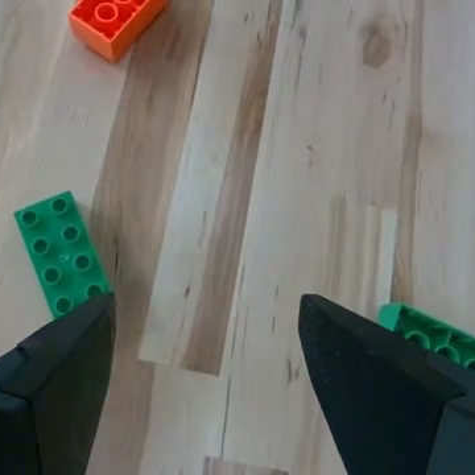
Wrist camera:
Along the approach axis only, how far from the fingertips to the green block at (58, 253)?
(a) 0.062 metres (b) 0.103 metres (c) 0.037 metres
(b)
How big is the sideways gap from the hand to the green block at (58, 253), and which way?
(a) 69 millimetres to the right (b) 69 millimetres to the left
(b)
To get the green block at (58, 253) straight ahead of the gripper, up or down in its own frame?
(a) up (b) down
(b)
